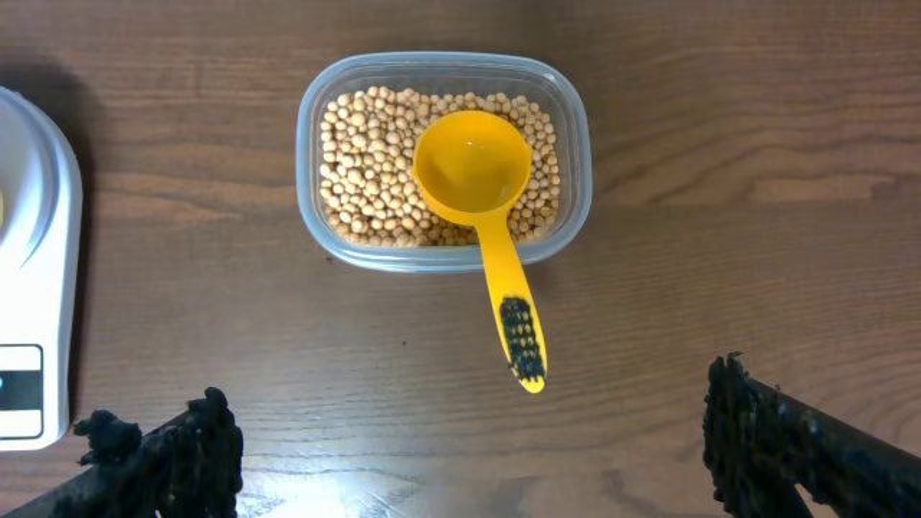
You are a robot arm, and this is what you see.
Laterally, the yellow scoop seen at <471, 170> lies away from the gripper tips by 0.3 inches right.
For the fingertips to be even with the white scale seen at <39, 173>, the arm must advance 7.4 inches.
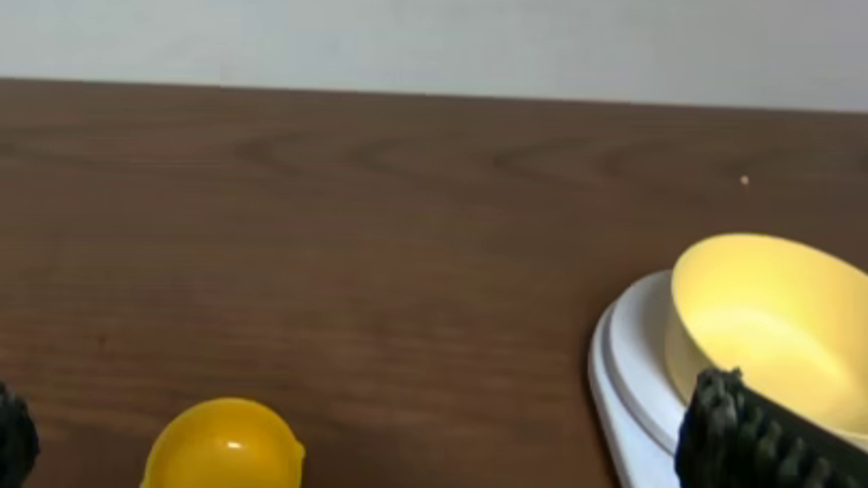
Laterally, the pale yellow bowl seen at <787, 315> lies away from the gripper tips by 8.8 inches right.
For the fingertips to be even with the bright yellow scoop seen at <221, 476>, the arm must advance 5.9 inches.
